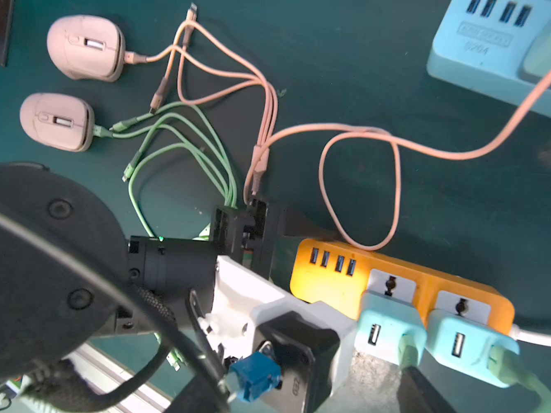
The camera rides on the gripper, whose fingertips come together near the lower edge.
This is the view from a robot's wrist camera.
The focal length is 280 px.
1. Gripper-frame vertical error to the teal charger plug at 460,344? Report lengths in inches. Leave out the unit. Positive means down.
+1.7
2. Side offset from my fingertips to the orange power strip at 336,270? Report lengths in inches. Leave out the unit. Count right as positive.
+1.0
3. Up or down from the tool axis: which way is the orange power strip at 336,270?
down
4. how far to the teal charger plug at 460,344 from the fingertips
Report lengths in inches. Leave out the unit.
4.7
